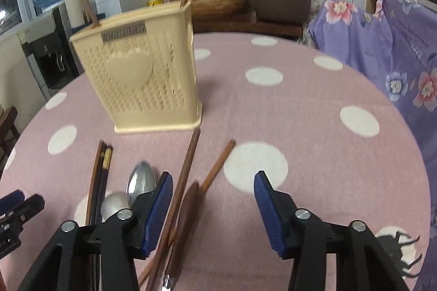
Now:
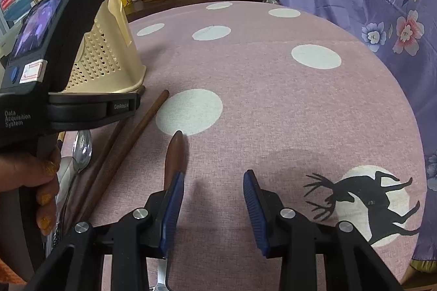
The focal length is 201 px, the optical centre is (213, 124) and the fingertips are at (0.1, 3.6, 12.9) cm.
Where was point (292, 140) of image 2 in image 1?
[343, 204]
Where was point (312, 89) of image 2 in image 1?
[357, 156]
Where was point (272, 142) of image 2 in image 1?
[328, 205]
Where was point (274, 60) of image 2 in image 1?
[327, 121]
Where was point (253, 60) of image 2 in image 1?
[309, 119]
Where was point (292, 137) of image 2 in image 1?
[343, 201]
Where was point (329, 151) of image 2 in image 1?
[368, 214]
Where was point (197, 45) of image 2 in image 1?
[253, 89]
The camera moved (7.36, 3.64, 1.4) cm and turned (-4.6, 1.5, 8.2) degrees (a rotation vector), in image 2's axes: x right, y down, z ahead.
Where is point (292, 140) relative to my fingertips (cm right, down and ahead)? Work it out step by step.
In image 1: (343, 204)
Lens distortion: too large to triangulate
Estimated depth ≈ 15.9 cm
Right of the camera ≈ 6.6 cm
Down from the camera ≈ 1.3 cm
Offset = (right, down, depth) − fingertips = (6.6, 1.3, 15.9) − (0.1, 3.6, 12.9) = (6.5, -2.3, 3.0) cm
Would the fingertips close on that exact spot? no
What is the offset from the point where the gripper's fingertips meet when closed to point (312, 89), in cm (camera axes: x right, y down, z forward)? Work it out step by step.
In image 1: (357, 156)
Lens distortion: too large to triangulate
Estimated depth ≈ 19.6 cm
Right of the camera ≈ 10.7 cm
Down from the camera ≈ -3.8 cm
Offset = (right, down, depth) − fingertips = (10.7, -3.8, 19.6) − (0.1, 3.6, 12.9) = (10.6, -7.4, 6.7) cm
Would the fingertips close on that exact spot? no
